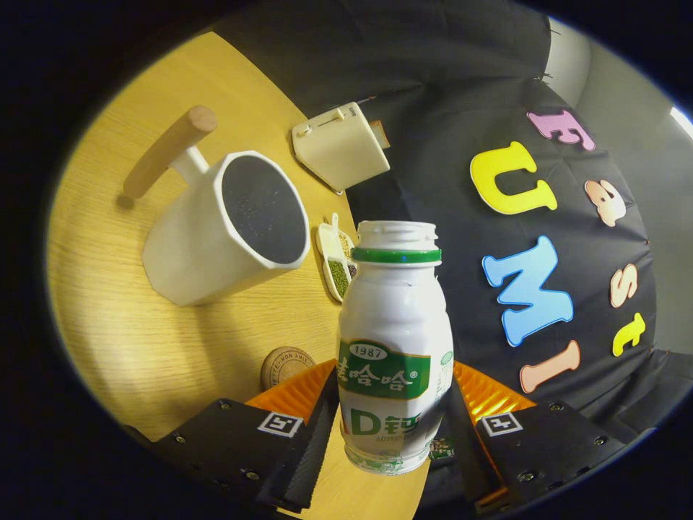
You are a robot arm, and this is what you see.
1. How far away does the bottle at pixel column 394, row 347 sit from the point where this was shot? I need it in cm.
It's 8.1 cm away.
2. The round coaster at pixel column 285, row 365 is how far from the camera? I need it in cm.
It's 20.1 cm away.
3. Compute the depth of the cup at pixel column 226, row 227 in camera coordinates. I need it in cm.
Maybe 8.4 cm.
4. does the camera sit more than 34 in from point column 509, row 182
Nope.
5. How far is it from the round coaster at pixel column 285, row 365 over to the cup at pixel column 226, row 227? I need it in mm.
174 mm
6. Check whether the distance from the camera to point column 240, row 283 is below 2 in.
Nope.
